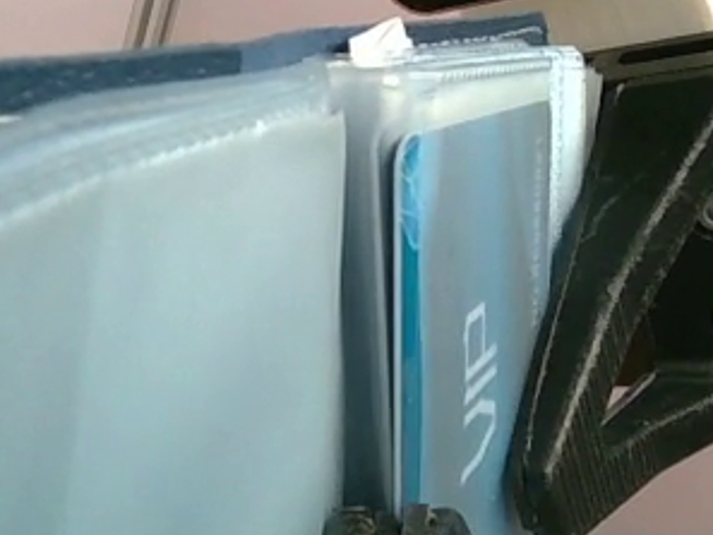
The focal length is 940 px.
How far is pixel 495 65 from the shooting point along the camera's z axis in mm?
117

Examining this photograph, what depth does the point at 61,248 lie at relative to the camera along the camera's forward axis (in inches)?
2.47

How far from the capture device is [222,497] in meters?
0.081

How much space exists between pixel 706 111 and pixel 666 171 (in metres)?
0.014

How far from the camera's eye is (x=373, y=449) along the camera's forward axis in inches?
4.00

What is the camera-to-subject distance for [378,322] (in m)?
0.100

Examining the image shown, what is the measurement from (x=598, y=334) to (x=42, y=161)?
9.0cm

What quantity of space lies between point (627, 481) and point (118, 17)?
0.820 m

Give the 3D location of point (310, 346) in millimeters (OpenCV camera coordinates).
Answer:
(-4, 8, 93)

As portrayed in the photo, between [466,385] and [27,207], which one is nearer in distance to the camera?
[27,207]

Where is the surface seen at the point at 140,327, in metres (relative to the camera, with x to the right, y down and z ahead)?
(-0.016, 0.004, 0.071)

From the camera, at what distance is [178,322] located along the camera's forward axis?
0.246 ft

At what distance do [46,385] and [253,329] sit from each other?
0.078ft

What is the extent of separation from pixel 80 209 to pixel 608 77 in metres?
0.121

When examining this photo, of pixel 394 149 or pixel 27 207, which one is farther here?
pixel 394 149

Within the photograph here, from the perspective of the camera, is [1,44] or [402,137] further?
[1,44]

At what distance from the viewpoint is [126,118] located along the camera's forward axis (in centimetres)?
7.0

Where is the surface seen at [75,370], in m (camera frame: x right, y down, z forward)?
(-0.019, 0.007, 0.065)

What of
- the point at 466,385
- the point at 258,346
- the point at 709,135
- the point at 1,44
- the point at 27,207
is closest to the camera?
the point at 27,207

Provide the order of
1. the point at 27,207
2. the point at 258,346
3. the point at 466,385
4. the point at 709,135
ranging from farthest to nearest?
1. the point at 709,135
2. the point at 466,385
3. the point at 258,346
4. the point at 27,207

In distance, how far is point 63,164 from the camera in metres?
0.063

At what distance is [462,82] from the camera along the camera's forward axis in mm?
108

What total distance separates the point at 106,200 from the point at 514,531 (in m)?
0.086
